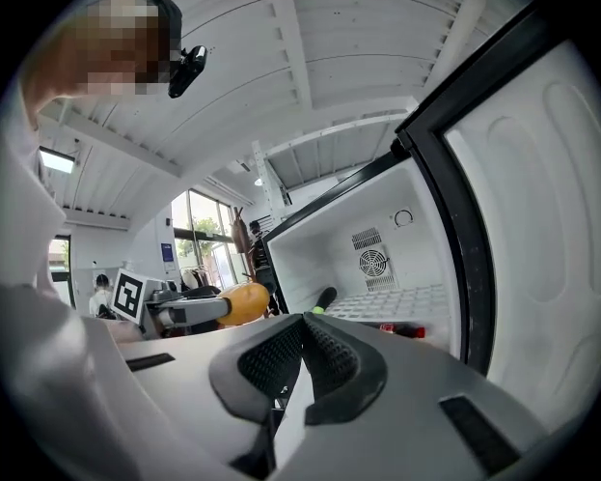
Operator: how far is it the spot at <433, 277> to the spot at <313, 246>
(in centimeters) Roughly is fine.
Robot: 37 centimeters.
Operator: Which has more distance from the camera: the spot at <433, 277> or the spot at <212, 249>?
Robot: The spot at <212, 249>.
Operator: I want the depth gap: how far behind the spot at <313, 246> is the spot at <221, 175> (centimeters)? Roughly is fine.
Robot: 407 centimeters.
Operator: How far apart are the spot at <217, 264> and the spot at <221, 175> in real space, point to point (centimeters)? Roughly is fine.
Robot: 316 centimeters.
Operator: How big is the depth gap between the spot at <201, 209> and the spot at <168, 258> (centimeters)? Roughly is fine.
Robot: 186 centimeters.
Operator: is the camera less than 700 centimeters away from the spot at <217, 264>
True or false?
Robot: True.
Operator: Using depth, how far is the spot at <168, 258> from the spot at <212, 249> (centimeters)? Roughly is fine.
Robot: 202 centimeters.
